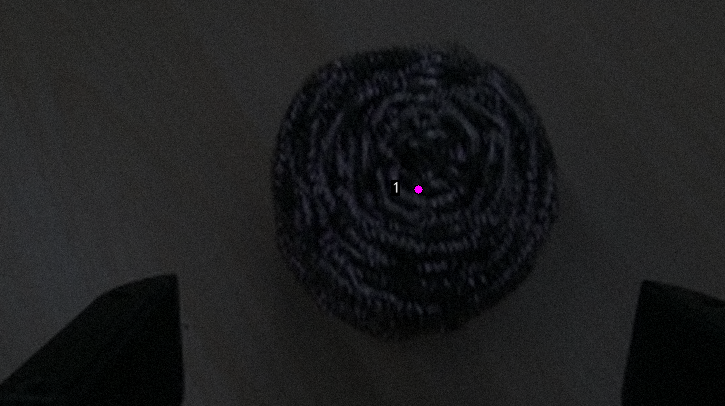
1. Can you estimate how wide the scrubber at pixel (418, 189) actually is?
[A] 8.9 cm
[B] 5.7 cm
B
